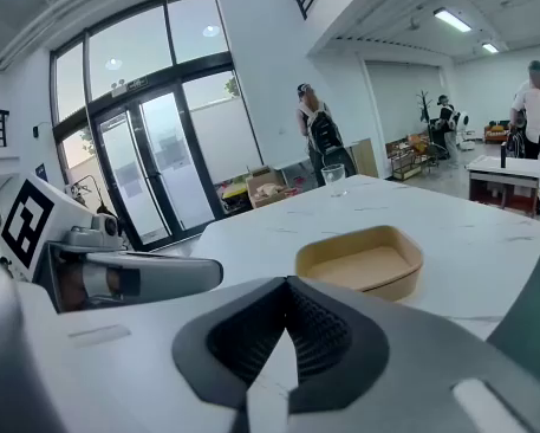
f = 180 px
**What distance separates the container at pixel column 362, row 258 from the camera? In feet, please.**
The depth at the container at pixel column 362, row 258 is 0.9 ft.

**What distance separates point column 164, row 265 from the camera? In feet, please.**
The depth at point column 164, row 265 is 0.4 ft.

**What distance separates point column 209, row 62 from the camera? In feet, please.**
The depth at point column 209, row 62 is 7.3 ft.

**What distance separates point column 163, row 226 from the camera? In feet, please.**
The depth at point column 163, row 226 is 9.8 ft.

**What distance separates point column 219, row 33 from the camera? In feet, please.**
The depth at point column 219, row 33 is 6.9 ft.

